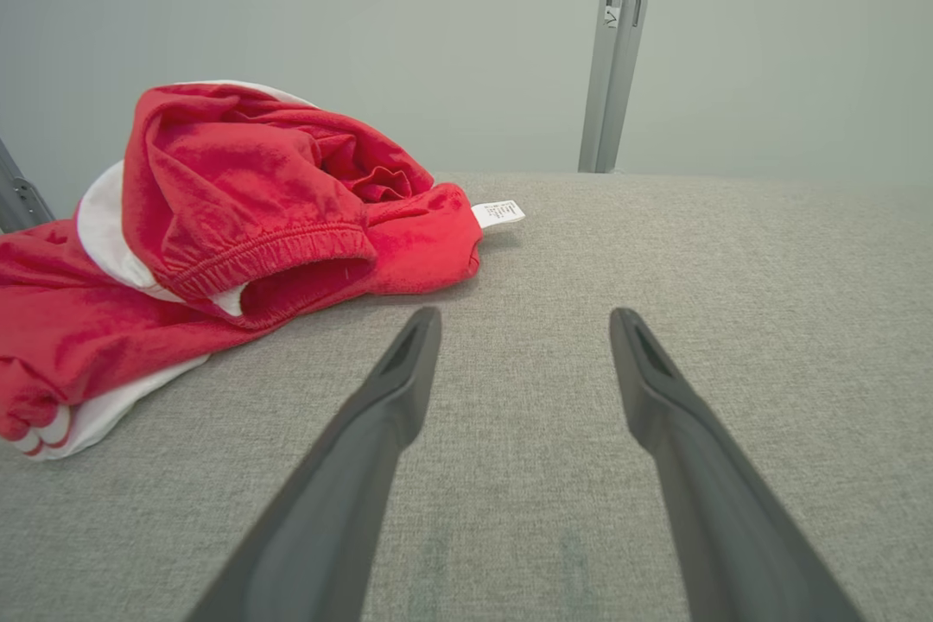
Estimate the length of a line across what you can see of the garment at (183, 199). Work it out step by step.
True size ~ 12.0 cm
Opposite edges: (138, 99), (247, 342)
Size in the image = sqrt((247 - 138)**2 + (342 - 99)**2) = 266 px
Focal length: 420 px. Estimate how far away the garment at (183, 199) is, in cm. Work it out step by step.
Depth = focal length * true size / size in the image = 420 * 12.0 / 266 = 18.9 cm
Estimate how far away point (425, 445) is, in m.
0.177
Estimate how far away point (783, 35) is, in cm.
63.2
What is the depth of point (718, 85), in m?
0.675
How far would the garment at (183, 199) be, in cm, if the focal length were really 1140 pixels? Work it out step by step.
Depth = focal length * true size / size in the image = 1140 * 12.0 / 266 = 51.4 cm
